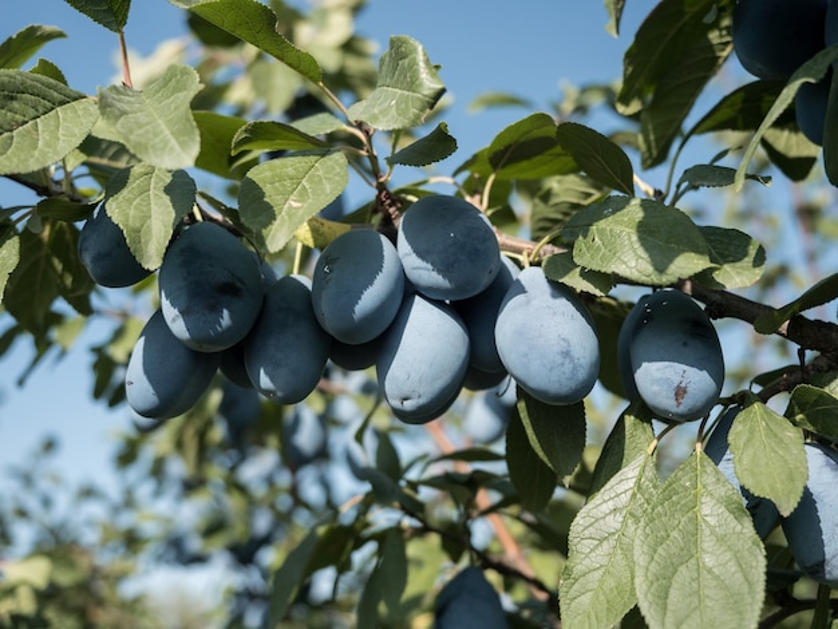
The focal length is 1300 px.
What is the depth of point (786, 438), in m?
0.402
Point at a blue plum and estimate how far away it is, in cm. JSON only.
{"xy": [548, 339], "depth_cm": 41.9}
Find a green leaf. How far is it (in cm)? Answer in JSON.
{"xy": [637, 241], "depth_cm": 40.9}
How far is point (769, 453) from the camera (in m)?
0.400
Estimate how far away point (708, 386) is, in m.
0.419
